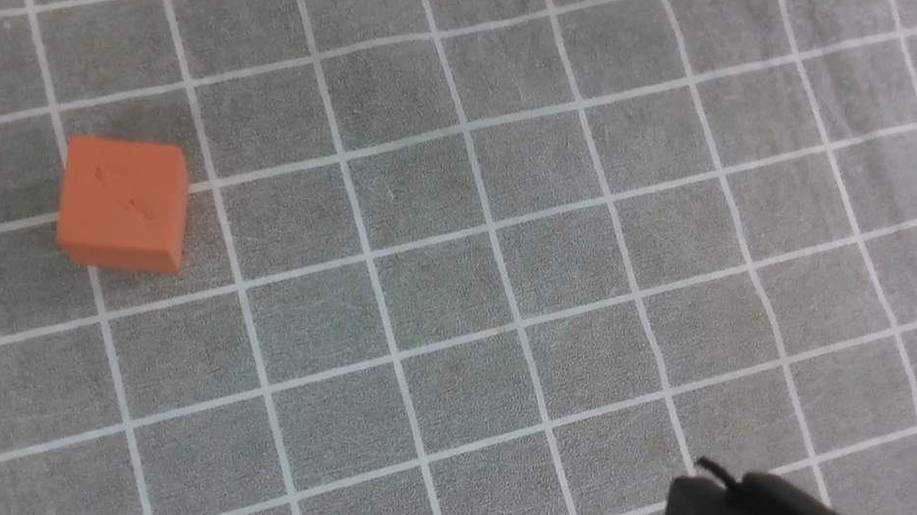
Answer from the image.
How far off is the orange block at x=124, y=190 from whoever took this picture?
0.281 m

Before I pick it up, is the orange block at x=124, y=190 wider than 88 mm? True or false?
False

